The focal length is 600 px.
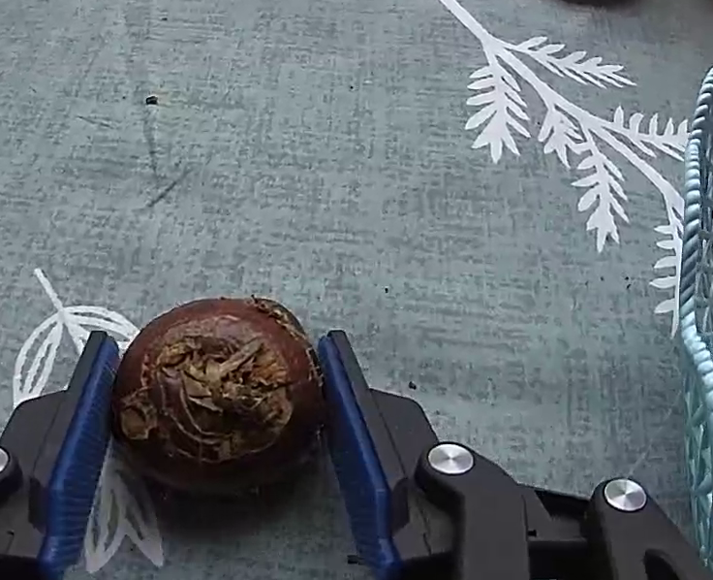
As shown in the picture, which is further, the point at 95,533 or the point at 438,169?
the point at 438,169

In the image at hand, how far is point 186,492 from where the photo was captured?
10.8 centimetres

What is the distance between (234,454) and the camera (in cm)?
10.3

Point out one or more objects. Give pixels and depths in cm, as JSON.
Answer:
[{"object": "dark brown fruit", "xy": [220, 399], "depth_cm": 10.2}, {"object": "worktop", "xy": [220, 69], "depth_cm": 18.1}]

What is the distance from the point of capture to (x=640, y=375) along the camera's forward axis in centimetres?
14.1

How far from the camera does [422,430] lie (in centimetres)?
9.8

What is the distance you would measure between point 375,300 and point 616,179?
90 millimetres

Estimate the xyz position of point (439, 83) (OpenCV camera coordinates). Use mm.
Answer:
(29, -65, 185)

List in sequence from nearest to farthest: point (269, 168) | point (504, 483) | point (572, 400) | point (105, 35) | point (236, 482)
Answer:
point (504, 483) < point (236, 482) < point (572, 400) < point (269, 168) < point (105, 35)

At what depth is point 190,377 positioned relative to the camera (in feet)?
0.342

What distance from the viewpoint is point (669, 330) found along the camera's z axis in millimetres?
149

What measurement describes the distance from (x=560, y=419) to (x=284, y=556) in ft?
0.225

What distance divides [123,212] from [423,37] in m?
0.120

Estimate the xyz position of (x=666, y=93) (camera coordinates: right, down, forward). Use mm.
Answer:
(123, -67, 199)

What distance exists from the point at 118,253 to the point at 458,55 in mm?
130

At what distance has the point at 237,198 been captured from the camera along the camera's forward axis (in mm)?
155

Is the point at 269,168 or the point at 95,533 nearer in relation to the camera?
the point at 95,533

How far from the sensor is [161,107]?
0.169 metres
